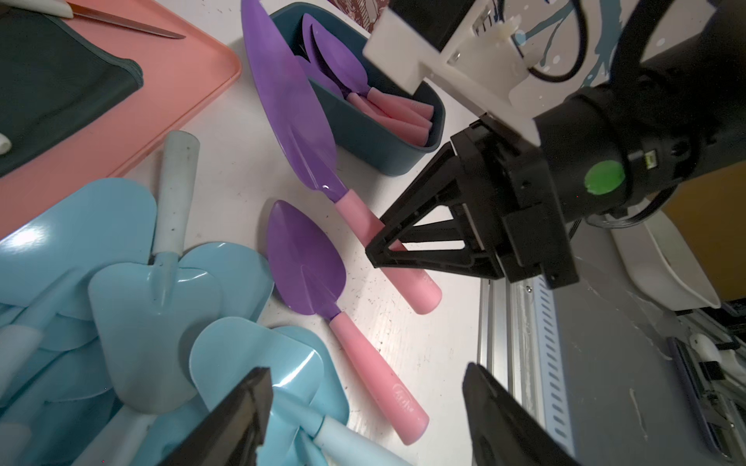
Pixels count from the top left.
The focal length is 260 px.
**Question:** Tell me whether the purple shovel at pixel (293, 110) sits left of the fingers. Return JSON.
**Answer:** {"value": true}

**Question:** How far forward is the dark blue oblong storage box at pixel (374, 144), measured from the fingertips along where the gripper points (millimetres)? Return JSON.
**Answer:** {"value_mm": 266}

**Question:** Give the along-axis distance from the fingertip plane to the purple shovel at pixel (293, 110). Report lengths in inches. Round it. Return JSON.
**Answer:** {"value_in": 5}

